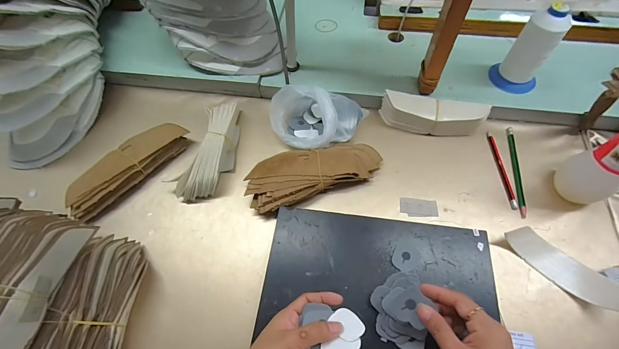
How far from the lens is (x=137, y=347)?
1.303 feet

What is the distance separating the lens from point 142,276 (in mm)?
421

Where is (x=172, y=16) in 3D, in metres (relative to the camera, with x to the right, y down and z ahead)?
(-0.241, -0.278, 0.535)

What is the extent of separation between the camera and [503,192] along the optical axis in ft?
1.587

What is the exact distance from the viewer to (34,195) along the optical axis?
506 mm

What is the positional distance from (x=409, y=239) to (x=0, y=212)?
0.536 metres

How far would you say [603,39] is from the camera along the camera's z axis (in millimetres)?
612

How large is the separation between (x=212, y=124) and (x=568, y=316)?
1.900 feet

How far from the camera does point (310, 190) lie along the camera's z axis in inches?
18.40

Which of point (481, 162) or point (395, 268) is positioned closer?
point (395, 268)

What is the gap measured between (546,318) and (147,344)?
521 mm

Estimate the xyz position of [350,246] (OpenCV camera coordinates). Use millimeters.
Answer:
(57, 102, 426)

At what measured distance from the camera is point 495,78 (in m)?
0.561

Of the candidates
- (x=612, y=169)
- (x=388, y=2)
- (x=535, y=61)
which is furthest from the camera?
(x=388, y=2)

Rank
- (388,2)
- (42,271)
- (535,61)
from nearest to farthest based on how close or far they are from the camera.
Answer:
(42,271) → (535,61) → (388,2)

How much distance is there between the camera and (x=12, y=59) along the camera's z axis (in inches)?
18.95

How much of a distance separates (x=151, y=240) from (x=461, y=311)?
428 millimetres

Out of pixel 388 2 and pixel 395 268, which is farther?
pixel 388 2

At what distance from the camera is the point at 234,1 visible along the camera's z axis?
50.7 centimetres

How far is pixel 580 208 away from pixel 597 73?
28.9 centimetres

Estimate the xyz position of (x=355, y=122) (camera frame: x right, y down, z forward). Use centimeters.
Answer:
(8.0, -9.0, 53.0)

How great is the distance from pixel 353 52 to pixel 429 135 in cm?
23.2
